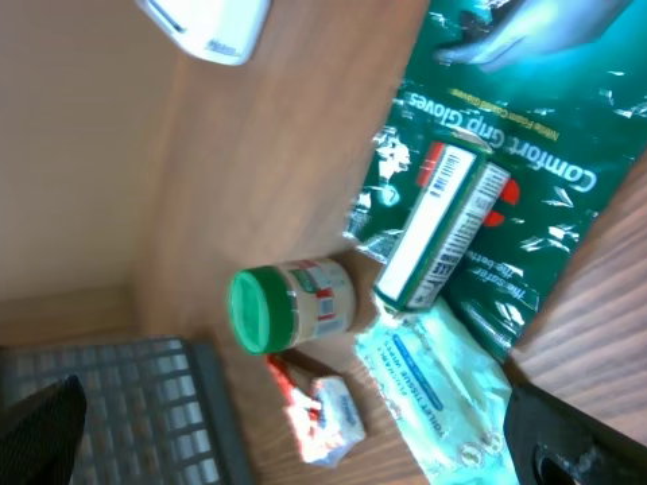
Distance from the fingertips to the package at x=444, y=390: 182 millimetres.
